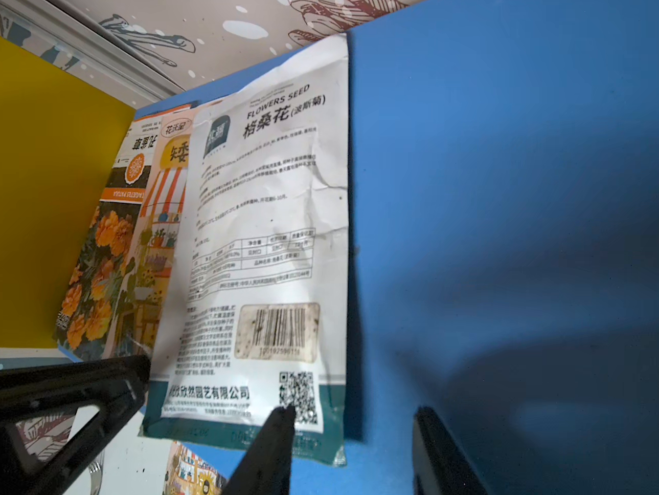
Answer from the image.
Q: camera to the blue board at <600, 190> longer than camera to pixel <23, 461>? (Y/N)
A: N
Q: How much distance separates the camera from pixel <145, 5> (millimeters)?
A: Pixel <145, 5> sits about 460 mm away.
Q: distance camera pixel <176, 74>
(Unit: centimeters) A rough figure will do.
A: The depth is 60 cm.
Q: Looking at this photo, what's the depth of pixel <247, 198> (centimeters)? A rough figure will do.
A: 17 cm from the camera.
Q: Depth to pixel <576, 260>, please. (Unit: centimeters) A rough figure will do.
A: About 9 cm.
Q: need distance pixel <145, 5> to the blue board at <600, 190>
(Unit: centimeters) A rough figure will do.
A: Just about 57 cm.
